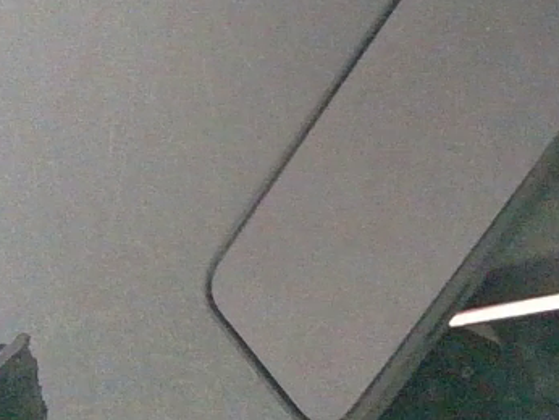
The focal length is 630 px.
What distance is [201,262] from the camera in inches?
9.21

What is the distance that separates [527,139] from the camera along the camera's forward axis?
0.561ft

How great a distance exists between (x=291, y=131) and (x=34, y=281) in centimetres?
13.0

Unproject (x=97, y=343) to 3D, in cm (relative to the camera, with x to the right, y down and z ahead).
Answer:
(-7.0, 5.1, 25.2)

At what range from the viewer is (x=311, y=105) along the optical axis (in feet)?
0.721

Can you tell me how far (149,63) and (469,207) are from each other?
0.144 meters

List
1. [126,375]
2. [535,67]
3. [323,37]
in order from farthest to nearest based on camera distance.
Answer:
[126,375], [323,37], [535,67]

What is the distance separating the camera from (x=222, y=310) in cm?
21.6

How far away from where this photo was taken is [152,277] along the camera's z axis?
0.798ft

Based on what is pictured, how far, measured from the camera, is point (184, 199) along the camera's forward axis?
0.240 m

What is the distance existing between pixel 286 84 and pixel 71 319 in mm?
127

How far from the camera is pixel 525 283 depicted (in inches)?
7.13

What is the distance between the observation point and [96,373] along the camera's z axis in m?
0.250

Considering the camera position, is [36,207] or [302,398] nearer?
[302,398]

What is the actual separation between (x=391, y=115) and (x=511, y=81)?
0.037 metres

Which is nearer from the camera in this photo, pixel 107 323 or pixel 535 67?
pixel 535 67

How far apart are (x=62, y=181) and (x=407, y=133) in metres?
0.153

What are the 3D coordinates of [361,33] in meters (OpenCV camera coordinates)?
(0.028, -0.061, 0.214)

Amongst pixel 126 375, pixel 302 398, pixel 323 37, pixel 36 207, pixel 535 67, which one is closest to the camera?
pixel 535 67

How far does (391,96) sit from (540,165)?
50 millimetres

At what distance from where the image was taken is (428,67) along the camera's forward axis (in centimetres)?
18.9

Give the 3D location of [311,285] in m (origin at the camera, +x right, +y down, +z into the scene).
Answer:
(0.010, 0.023, 0.200)

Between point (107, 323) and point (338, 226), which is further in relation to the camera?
point (107, 323)
